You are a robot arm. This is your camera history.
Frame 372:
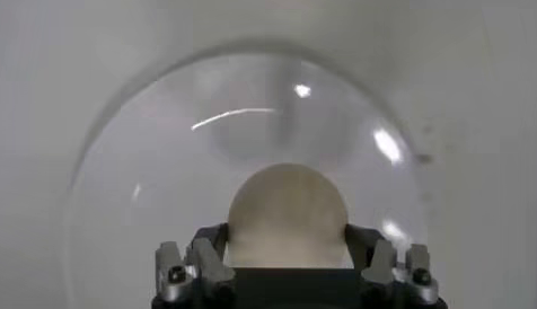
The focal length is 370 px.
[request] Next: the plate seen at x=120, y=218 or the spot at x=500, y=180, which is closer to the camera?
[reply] the plate seen at x=120, y=218
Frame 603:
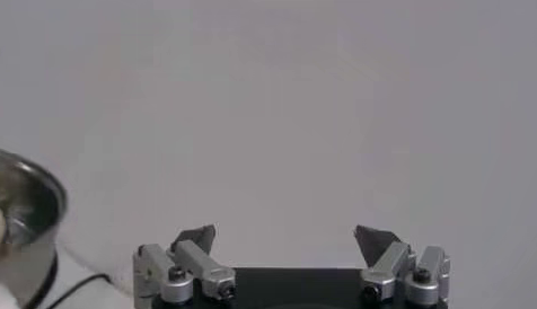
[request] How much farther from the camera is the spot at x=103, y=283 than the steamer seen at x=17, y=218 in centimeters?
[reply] 19.0 centimetres
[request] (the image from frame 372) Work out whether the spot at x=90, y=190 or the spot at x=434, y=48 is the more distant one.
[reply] the spot at x=434, y=48
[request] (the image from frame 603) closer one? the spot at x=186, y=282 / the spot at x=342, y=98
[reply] the spot at x=186, y=282
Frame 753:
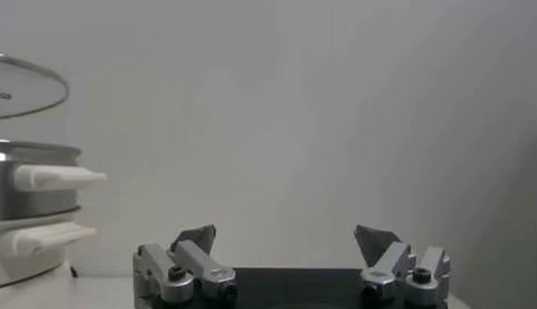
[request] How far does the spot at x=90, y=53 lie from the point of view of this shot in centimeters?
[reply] 68.8 centimetres
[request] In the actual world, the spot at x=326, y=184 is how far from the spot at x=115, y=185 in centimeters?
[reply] 39.3 centimetres
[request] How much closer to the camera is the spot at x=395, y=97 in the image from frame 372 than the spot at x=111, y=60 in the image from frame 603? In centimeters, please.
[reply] 17.9 centimetres
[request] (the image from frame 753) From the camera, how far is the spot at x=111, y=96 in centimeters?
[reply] 68.7 centimetres
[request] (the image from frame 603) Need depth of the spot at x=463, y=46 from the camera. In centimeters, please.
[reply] 35.8 centimetres
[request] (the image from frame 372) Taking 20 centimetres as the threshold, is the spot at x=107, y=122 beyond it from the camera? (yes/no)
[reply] yes
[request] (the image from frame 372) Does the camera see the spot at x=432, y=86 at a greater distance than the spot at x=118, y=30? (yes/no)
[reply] yes
